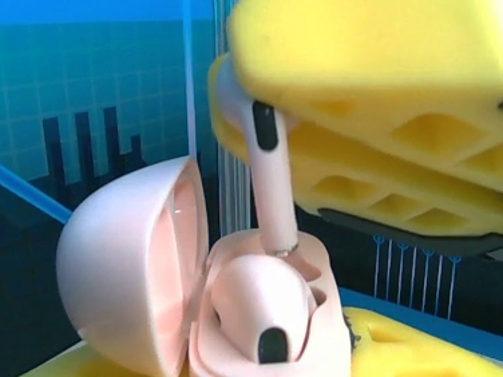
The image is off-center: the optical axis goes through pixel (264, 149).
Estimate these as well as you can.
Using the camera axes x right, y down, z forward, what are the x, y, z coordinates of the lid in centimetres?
[-1.5, 1.1, 5.8]

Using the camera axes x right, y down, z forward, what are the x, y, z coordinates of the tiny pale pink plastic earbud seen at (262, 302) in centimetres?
[0.0, 1.8, 6.0]

